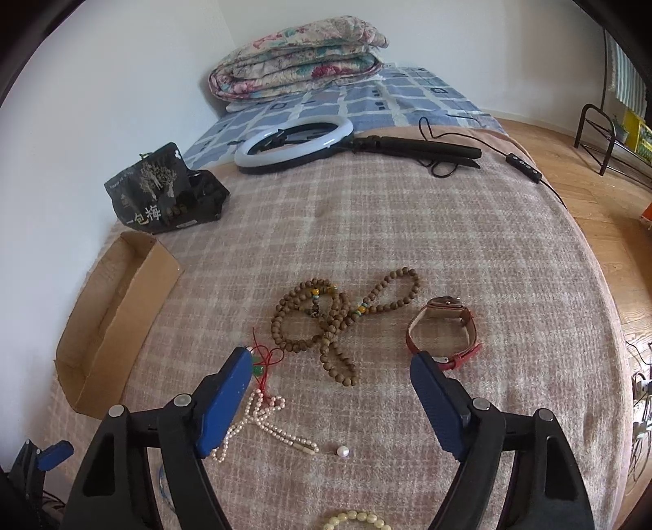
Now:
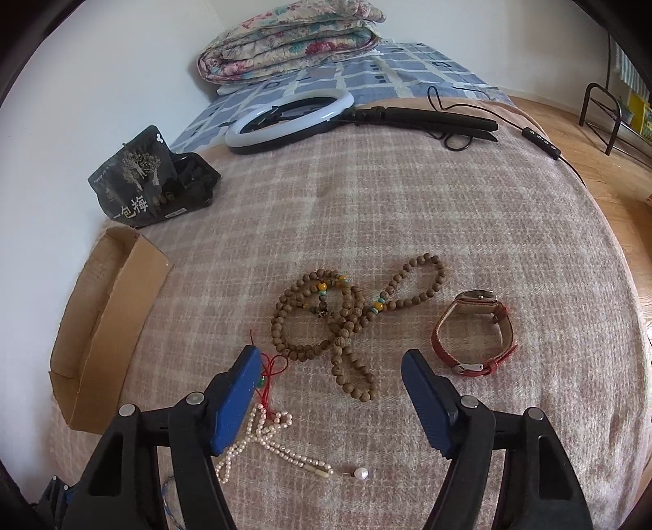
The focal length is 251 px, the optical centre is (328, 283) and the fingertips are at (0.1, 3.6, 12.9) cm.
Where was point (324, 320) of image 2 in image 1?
[316, 320]
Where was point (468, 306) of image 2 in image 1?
[437, 310]
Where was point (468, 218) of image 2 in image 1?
[445, 237]
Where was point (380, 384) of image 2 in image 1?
[361, 373]
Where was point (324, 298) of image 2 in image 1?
[317, 302]
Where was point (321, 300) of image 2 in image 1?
[314, 303]
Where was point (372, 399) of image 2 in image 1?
[353, 385]
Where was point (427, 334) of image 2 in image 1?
[402, 334]
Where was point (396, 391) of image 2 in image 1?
[374, 380]
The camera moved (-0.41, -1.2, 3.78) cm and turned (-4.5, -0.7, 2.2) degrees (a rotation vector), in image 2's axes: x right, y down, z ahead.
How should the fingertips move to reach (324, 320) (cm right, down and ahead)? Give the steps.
In image 1: (316, 320)
Lens distortion: small
Corrected for the turn = (316, 320) rotated by (4.5, 0.7, -2.2) degrees = (320, 300)
Shift in y = 300 − 320 = -20 px
Pixels from centre = 300 − 283 = 17 px
Depth = (focal length × move down − pixels from centre × move ahead) ÷ shift = (251 × (-1.2) − 17 × 3.78) ÷ (-20) = (-301.2 − 64.26) ÷ (-20) = -365.46 ÷ (-20) = 18.3 cm
Right of the camera = (x − centre x) × depth ÷ focal length = (324 − 328) × 18.3 ÷ 251 = -0.3 cm
Down from the camera = (y − centre y) × depth ÷ focal length = (320 − 283) × 18.3 ÷ 251 = 2.7 cm
From the fingertips = (right, down, depth) − fingertips = (-0.3, 2.7, 18.3) − (0.1, 3.6, 12.9) = (-0.4, -0.9, 5.4) cm
Between the fingers? no
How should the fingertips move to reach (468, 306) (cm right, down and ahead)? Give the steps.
In image 1: (437, 310)
Lens distortion: too large to triangulate
Depth ≈ 15.1 cm
Right of the camera ≈ 9.6 cm
Down from the camera ≈ 1.6 cm
From the fingertips = (right, down, depth) − fingertips = (9.6, 1.6, 15.1) − (0.1, 3.6, 12.9) = (9.5, -2.0, 2.2) cm
Between the fingers? no
